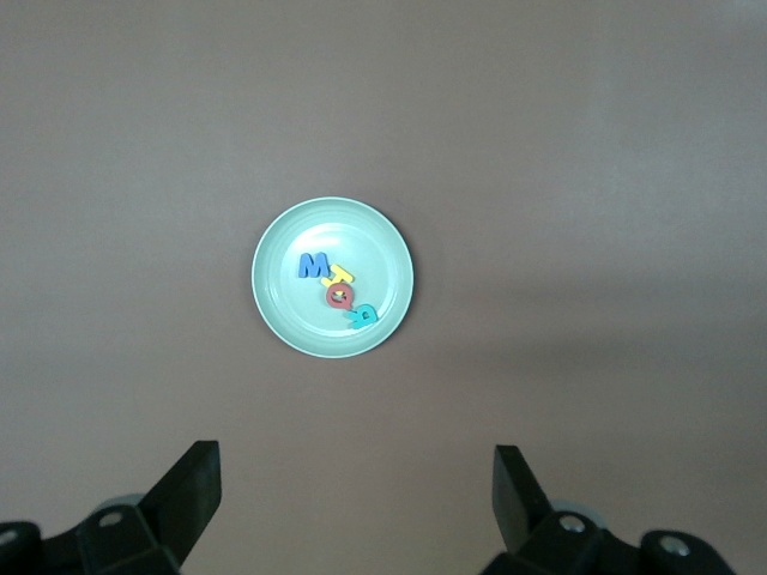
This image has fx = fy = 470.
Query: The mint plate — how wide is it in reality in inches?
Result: 7.9
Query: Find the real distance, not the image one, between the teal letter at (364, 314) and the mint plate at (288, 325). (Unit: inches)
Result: 3.9
